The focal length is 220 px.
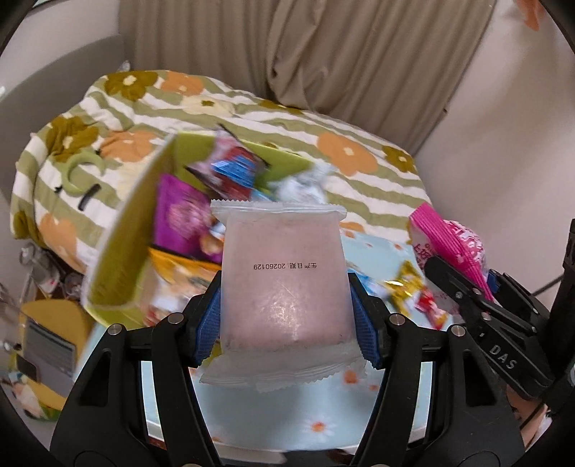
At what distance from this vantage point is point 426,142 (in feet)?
3.855

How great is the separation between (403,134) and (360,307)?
1.519 meters

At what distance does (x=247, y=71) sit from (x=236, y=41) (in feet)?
0.693

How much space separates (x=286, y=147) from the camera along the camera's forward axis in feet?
2.813

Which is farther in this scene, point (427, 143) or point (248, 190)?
point (427, 143)

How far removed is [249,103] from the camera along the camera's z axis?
101.6cm

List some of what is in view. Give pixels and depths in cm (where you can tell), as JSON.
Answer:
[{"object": "gold-wrapped snack", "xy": [409, 284], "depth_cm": 35.4}, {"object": "frosted pale pink snack packet", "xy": [284, 291], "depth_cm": 10.1}, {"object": "yellow-green box", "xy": [122, 237], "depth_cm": 21.3}, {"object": "light blue daisy tablecloth", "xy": [316, 413]}]

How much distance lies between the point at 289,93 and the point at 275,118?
0.783 ft

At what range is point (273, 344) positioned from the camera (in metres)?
0.089

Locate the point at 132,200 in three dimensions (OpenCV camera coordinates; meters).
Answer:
(-0.196, -0.027, 0.227)

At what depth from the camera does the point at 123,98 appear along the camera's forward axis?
683mm

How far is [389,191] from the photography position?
2.897ft

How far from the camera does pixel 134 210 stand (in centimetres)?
23.5

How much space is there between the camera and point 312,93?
3.654ft

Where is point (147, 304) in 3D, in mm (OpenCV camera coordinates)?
(-201, 117, 252)

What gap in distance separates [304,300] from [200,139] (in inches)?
12.39

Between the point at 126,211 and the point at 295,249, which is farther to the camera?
the point at 126,211

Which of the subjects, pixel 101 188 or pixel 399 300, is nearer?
pixel 399 300
